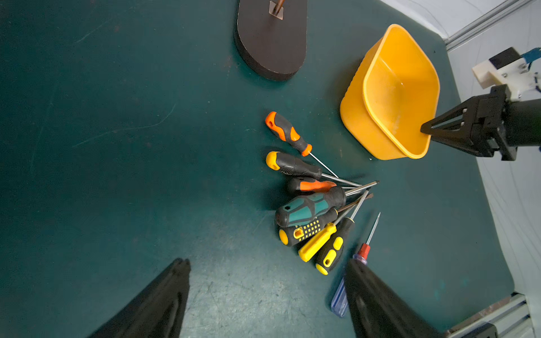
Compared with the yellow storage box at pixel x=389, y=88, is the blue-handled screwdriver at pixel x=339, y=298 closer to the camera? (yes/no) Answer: yes
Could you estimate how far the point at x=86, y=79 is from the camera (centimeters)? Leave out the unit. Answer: 19.9
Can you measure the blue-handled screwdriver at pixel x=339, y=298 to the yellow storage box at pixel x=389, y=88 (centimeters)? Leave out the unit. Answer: 39.8
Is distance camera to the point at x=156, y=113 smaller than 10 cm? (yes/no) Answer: no
